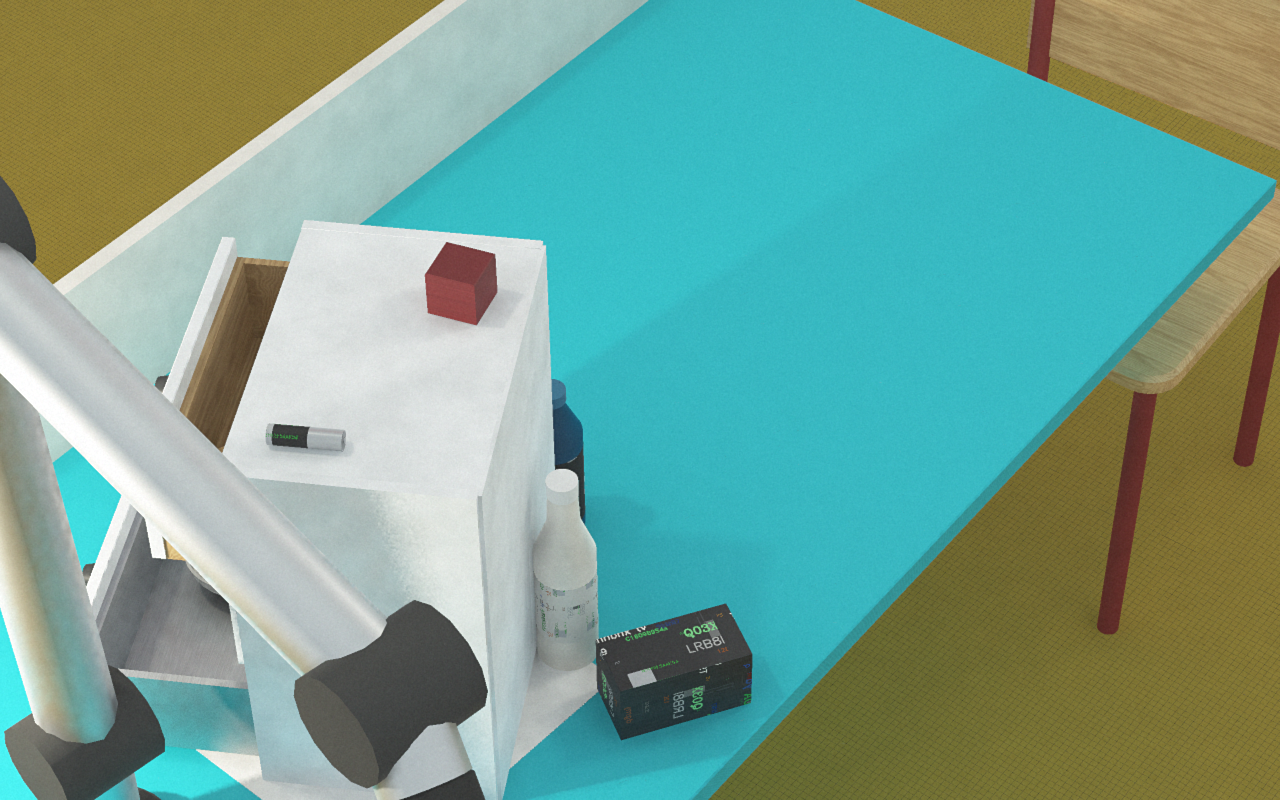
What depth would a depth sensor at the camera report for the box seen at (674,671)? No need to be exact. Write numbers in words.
Two hundred sixty-one centimetres

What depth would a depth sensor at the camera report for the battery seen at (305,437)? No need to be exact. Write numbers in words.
Two hundred thirty-four centimetres

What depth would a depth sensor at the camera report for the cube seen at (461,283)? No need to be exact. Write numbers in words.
Two hundred forty-three centimetres

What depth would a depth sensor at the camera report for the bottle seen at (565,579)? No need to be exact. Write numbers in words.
Two hundred sixty-one centimetres

